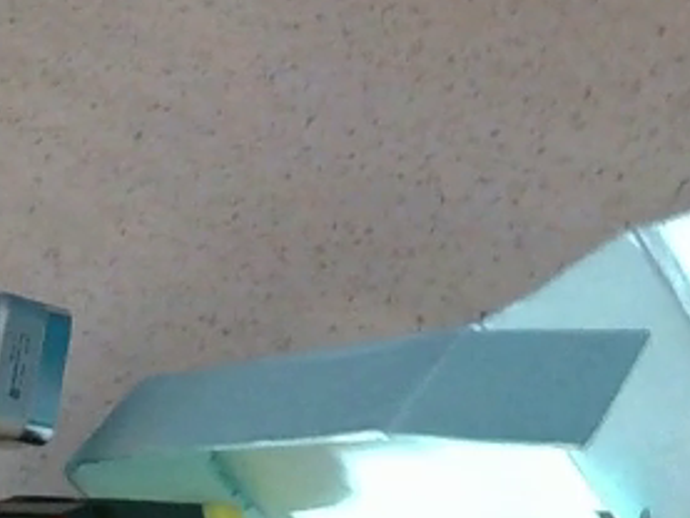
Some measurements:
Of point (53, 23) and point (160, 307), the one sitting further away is point (53, 23).
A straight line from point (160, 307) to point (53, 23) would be 21.0 cm long.
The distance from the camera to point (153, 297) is 46.9 cm.
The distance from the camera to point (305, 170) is 48.0 cm.
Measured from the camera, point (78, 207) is 50.4 cm away.
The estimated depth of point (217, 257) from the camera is 47.0 cm.
